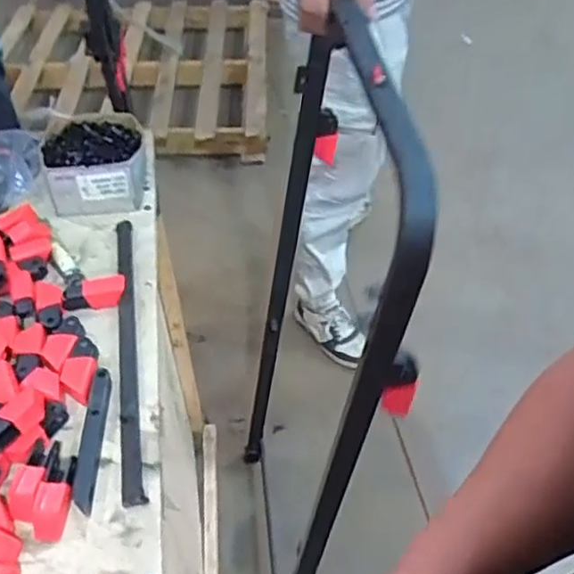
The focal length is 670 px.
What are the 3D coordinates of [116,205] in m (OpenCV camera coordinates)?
(-0.297, -0.142, 1.165)

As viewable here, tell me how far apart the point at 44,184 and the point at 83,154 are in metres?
0.09

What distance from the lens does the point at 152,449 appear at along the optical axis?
29.96 inches

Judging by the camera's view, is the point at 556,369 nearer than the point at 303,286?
Yes

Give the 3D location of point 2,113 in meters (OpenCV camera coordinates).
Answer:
(-0.868, -0.527, 2.045)

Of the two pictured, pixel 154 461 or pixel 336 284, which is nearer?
pixel 154 461

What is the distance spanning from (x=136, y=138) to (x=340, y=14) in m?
0.44

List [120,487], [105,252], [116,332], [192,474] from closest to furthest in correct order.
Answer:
1. [120,487]
2. [116,332]
3. [105,252]
4. [192,474]

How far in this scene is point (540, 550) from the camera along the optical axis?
451mm

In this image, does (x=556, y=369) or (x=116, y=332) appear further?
(x=116, y=332)

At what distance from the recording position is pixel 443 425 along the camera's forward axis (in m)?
1.68

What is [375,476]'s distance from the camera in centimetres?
169.9

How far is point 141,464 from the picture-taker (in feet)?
2.44

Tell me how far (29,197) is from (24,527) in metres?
0.66

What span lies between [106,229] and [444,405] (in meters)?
0.94

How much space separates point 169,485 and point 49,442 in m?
0.75

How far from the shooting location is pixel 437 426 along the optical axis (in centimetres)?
168.4

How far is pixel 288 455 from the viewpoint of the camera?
1.77 metres

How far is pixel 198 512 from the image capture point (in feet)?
4.85

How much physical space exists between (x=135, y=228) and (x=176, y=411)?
54.1 centimetres

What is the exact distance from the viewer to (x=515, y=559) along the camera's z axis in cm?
45.3

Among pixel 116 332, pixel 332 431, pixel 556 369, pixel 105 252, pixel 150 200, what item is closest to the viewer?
pixel 556 369

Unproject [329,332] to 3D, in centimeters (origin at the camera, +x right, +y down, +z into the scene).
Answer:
(12.6, 13.5, 199.8)
